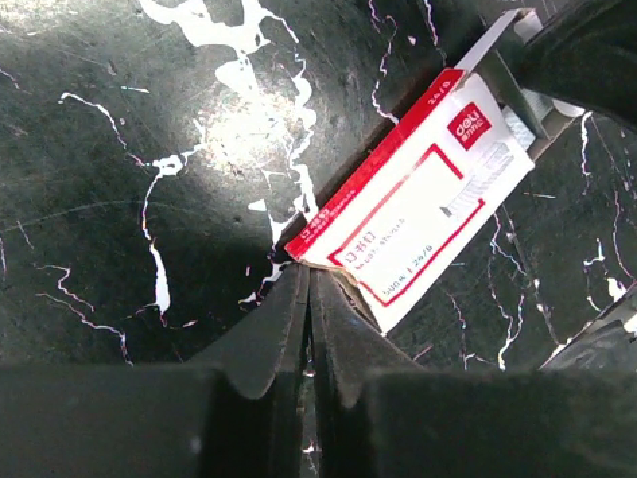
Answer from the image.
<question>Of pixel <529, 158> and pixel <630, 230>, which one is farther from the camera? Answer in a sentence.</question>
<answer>Between pixel <630, 230> and pixel <529, 158>, the one lying at greater depth is pixel <630, 230>.</answer>
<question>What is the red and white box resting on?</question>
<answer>The red and white box is on a dark, marble-patterned surface with white veins.</answer>
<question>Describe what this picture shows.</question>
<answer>Dark gripper fingers reach toward a red and white deli-brand box with an open end, lying on a shiny black surface with white veins, with other dark objects at the right edge.</answer>
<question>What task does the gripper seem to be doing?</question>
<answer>Handling a small cardboard box</answer>
